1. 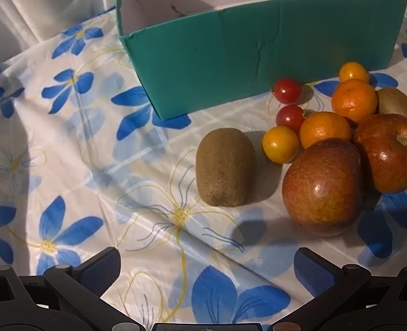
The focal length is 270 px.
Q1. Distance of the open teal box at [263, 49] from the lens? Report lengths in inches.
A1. 8.5 inches.

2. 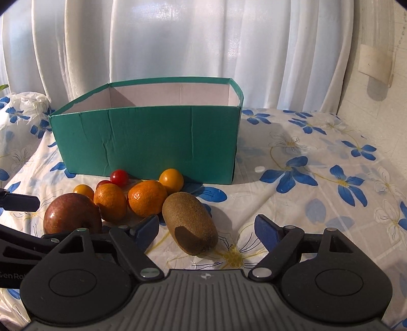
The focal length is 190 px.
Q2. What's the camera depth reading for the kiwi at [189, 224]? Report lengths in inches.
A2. 6.5 inches.

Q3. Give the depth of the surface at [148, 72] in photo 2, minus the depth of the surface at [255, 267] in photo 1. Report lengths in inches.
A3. 9.8 inches.

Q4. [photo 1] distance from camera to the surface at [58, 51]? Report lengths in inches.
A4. 15.2 inches.

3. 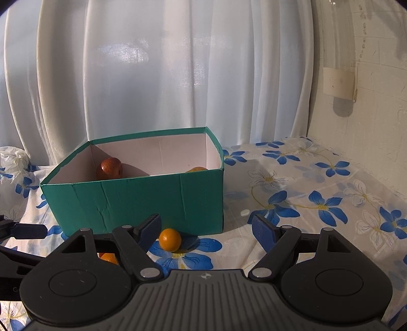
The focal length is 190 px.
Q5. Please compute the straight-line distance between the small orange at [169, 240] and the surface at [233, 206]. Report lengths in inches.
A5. 5.4 inches.

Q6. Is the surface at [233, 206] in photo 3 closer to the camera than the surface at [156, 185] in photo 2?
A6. Nope.

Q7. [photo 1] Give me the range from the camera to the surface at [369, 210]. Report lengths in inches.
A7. 7.5 inches.

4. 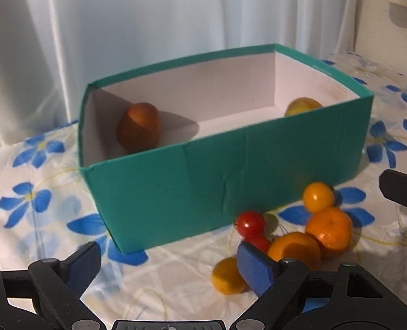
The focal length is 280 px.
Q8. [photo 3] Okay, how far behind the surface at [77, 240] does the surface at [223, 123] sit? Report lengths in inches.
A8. 18.5 inches.

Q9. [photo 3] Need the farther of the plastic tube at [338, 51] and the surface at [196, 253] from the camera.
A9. The plastic tube at [338, 51].

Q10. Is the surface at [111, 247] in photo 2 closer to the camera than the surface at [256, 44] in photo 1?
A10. Yep.

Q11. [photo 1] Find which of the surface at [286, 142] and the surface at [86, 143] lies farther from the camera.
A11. The surface at [86, 143].

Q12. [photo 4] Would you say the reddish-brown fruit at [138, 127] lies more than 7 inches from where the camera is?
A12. Yep.

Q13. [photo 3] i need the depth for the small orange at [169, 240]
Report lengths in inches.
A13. 9.1 inches.

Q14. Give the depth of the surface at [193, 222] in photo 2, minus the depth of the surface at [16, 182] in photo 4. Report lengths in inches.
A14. -7.2 inches.

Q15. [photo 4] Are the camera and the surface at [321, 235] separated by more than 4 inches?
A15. Yep.

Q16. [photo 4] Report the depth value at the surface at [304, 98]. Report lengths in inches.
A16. 12.3 inches.

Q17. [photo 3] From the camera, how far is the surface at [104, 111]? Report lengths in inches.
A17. 17.0 inches.

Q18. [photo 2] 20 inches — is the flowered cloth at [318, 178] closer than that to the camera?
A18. Yep.

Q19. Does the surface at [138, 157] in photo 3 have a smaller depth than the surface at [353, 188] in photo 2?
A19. Nope.

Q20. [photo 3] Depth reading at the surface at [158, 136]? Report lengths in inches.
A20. 15.5 inches.

